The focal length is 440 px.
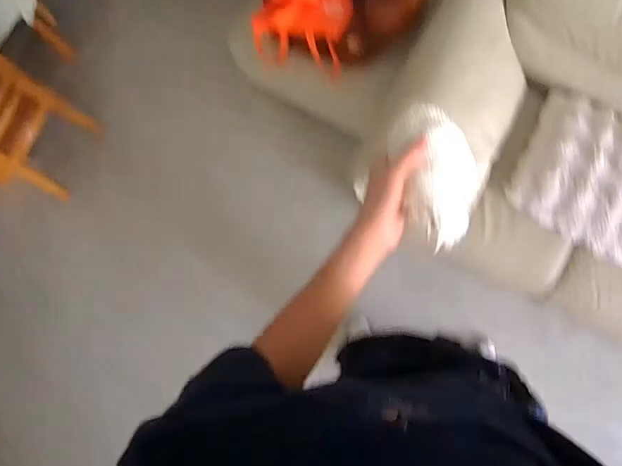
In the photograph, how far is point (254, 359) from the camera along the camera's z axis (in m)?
0.39

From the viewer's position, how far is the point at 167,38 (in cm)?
185.2

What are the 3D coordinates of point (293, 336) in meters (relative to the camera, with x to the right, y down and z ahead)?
(-0.022, 0.119, 0.490)

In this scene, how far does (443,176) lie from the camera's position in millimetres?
517

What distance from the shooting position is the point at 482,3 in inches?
42.42

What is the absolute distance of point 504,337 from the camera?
4.281ft

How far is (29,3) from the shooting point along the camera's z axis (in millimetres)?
1689

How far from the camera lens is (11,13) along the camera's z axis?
63.28 inches

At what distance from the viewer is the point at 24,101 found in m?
1.53

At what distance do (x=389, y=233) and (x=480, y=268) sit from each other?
0.83 m

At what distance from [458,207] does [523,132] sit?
78.0 centimetres

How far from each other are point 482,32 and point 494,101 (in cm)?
21.7

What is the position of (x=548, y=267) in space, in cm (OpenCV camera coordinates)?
(67.5, 11.4, 111.3)

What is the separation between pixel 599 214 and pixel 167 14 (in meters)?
2.01

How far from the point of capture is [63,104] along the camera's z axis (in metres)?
1.79

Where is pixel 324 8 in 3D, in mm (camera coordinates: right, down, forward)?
(28, -672, 1181)
